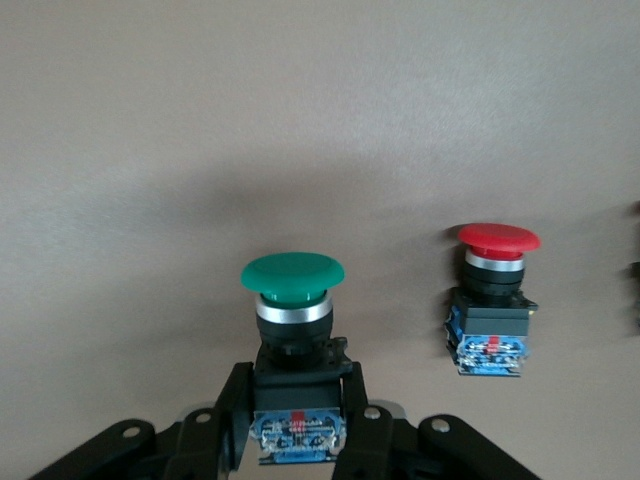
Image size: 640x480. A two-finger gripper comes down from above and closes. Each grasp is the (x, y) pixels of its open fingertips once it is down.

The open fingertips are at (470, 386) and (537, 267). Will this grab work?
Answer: Yes

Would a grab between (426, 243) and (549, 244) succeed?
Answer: Yes

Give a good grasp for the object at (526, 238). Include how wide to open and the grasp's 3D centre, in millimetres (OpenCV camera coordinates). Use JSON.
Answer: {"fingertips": [[430, 294], [541, 296]], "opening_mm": 61, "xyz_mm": [90, 30, 213]}

